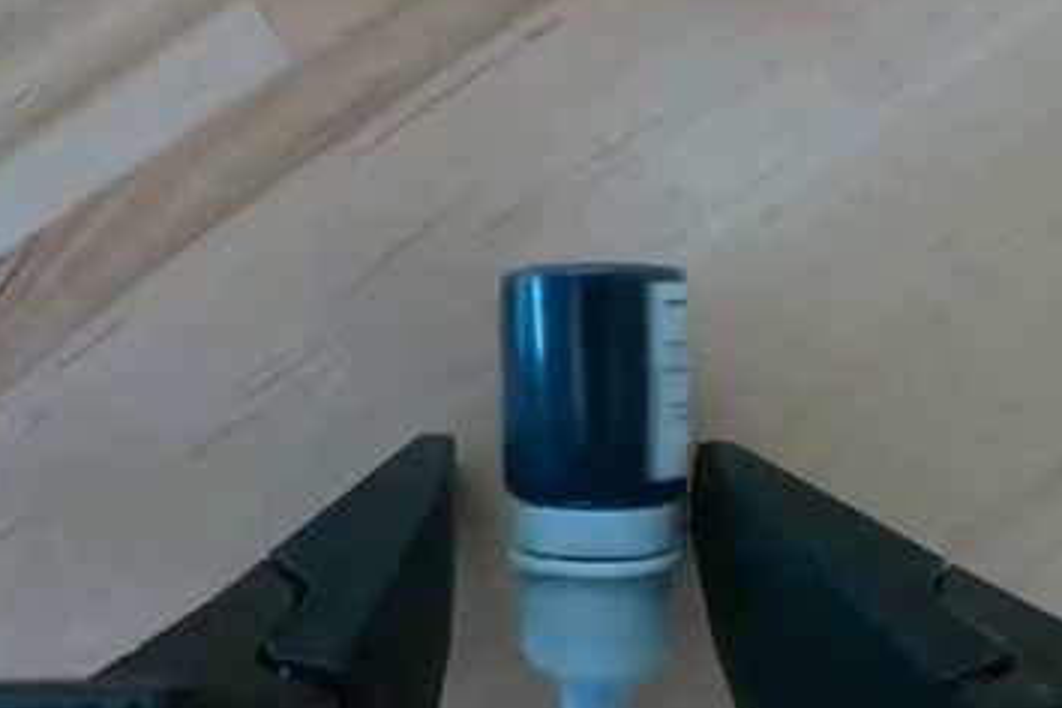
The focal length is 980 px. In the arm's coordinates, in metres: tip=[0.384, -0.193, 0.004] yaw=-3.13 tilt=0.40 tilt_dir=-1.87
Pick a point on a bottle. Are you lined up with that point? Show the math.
Bottle: at (592, 421)
Where the gripper would land: (592, 490)
Offset right in the image ≈ -0.004 m
Offset up in the image ≈ 0.010 m
Image right, in the arm's axes = (cos(yaw), sin(yaw)) = (cos(-3.13), sin(-3.13)) = (-1.000, -0.012)
Image up, in the arm's axes = (-sin(yaw), cos(yaw)) = (0.012, -1.000)
Move = offset right · image right + offset up · image up = -0.004 · (-1.000, -0.012) + 0.010 · (0.012, -1.000) = (0.004, -0.010) m
New position = tip + move = (0.384, -0.193) + (0.004, -0.010) = (0.388, -0.203) m
Distance to move = √(0.004² + (-0.010)²) = 0.011 m
Lined up (within 0.02 m)? 0.011 < 0.02, so yes
